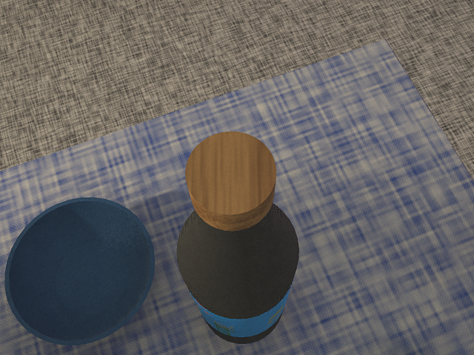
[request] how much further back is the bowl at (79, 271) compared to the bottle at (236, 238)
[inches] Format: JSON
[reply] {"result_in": 7.9}
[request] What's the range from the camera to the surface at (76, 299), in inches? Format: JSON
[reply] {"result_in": 15.2}
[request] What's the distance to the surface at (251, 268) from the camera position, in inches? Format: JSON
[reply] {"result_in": 8.8}
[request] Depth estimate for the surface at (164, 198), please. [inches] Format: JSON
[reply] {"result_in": 16.5}
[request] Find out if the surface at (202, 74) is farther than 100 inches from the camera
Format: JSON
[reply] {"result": false}
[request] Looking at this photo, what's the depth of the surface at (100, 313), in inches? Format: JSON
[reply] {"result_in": 15.0}
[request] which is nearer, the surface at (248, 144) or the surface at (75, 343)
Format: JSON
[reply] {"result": "surface at (248, 144)"}
